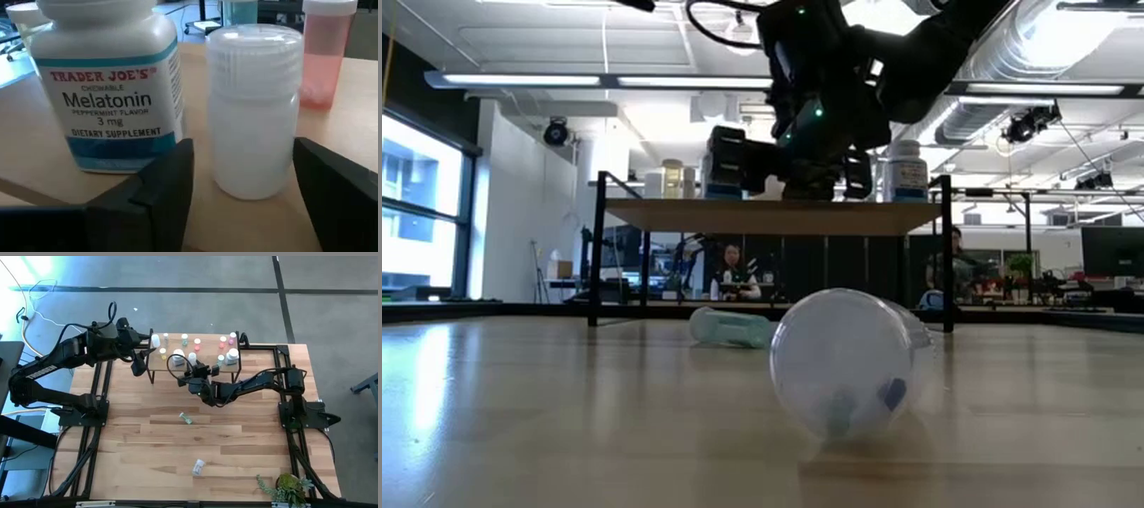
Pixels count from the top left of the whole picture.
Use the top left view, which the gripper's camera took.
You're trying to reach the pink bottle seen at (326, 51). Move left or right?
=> Right!
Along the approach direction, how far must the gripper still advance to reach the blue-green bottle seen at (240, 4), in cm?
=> Around 8.7 centimeters to go.
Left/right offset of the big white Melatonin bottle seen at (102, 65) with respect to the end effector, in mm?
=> 51 millimeters left, approximately.
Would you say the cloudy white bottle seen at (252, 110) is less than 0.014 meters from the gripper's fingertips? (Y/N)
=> N
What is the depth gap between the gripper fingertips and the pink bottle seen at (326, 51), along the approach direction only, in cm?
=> That'd be 5.2 centimeters.
